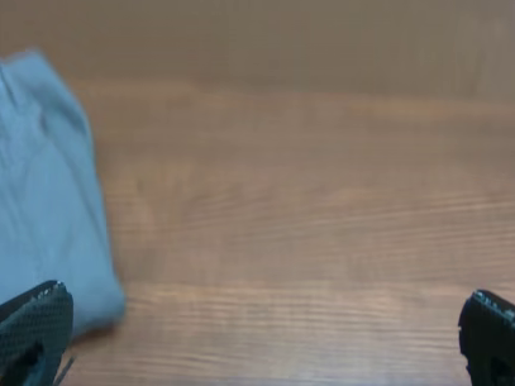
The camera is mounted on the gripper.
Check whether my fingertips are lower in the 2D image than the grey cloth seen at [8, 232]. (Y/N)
Y
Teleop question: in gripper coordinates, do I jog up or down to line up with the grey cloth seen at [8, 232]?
down
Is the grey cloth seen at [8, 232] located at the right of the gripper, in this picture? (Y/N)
N
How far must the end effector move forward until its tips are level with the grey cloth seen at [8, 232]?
12.9 centimetres
